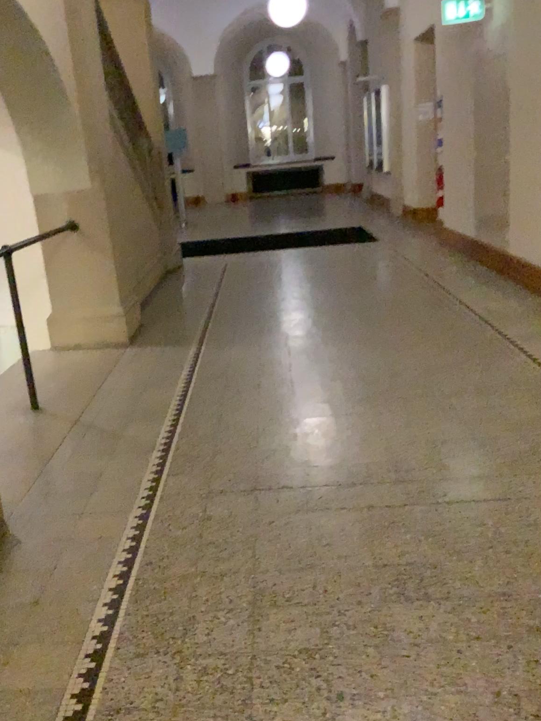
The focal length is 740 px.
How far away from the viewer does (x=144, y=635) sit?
7.13 feet

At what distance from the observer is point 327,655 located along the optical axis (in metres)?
2.04

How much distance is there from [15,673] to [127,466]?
4.50ft

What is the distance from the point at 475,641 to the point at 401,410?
5.81 ft

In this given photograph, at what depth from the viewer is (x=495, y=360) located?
14.4 feet

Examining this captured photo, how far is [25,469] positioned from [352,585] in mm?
1673

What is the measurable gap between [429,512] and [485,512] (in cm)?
20

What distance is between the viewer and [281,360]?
467 cm

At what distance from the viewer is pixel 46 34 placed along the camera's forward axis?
4517 mm

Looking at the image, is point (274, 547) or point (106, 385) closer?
point (274, 547)

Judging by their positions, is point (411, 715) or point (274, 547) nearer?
point (411, 715)

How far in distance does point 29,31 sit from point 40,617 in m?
3.55

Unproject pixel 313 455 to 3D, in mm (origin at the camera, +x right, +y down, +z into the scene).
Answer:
(190, 424, 3318)

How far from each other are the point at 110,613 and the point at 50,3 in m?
3.81

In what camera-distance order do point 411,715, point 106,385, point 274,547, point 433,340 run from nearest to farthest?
point 411,715 < point 274,547 < point 106,385 < point 433,340

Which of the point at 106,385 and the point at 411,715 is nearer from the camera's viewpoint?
the point at 411,715

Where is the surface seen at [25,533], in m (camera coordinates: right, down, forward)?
(-0.92, 0.65, 2.80)

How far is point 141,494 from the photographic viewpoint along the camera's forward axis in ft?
10.1

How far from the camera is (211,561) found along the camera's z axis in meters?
2.54

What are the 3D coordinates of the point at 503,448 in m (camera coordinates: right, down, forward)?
(1.00, 0.38, 3.24)

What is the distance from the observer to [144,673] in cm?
202

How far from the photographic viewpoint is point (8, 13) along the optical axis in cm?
410

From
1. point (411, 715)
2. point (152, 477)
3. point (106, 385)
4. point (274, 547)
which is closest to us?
point (411, 715)
